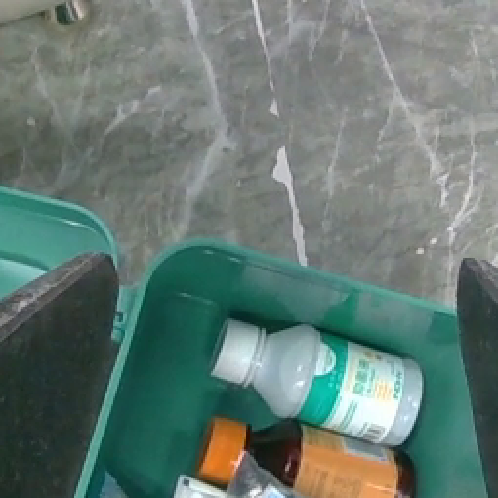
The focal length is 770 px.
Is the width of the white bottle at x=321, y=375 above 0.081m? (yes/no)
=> no
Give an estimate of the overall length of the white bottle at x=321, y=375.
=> 0.100m
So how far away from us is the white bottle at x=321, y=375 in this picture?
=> 0.358m
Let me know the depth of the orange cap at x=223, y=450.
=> 0.344m
